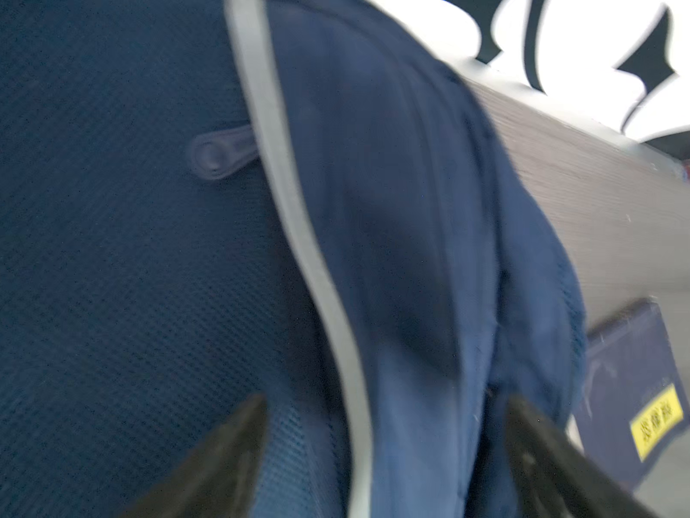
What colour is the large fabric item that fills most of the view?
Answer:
navy blue
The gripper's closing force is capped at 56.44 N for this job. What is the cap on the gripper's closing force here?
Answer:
56.44 N
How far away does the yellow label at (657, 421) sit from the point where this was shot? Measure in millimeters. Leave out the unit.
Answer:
270
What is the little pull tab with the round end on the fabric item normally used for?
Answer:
opening and closing a zip
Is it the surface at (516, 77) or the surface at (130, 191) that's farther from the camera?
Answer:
surface at (516, 77)
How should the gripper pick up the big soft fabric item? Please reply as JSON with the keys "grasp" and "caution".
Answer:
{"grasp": "pinch a thick fold of the fabric", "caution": "avoid pulling on the small tab or snagging the mesh"}
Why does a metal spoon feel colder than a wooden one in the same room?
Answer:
Metal conducts heat away from your hand faster than wood does.
